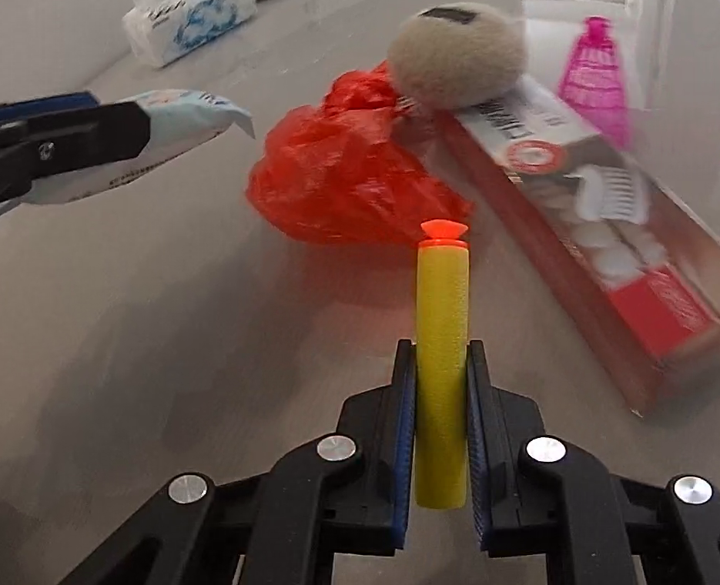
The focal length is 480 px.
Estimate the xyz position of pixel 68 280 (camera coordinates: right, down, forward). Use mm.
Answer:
(-194, -3, 271)

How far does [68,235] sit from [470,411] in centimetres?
33.0

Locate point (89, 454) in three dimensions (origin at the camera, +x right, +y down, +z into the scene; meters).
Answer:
(-0.128, 0.076, 0.185)

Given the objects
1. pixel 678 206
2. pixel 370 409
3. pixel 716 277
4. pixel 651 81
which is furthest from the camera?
pixel 651 81

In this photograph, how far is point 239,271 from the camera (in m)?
0.234

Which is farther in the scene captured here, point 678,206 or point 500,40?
point 500,40

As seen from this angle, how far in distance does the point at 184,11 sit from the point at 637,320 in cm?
58.5

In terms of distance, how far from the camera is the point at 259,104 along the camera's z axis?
358 mm

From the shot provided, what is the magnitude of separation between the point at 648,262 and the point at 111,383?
0.775ft

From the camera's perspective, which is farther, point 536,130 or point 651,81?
point 651,81

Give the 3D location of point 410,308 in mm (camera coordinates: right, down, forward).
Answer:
(21, 7, 195)

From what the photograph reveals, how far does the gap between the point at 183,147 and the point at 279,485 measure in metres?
0.126

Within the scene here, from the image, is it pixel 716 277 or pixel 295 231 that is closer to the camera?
pixel 716 277

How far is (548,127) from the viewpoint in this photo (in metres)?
0.189

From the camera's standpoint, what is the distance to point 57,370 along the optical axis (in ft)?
0.733

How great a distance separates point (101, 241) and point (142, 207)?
0.038 meters

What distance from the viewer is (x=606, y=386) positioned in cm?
15.0

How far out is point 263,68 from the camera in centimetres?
40.9

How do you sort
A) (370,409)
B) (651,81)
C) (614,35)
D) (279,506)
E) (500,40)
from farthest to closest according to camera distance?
(614,35) > (651,81) > (500,40) > (370,409) > (279,506)

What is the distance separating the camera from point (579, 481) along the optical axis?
6.6 centimetres

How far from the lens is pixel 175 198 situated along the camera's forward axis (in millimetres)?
296

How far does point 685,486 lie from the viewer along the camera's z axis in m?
0.058

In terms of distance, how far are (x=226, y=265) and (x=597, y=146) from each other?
18.8 centimetres
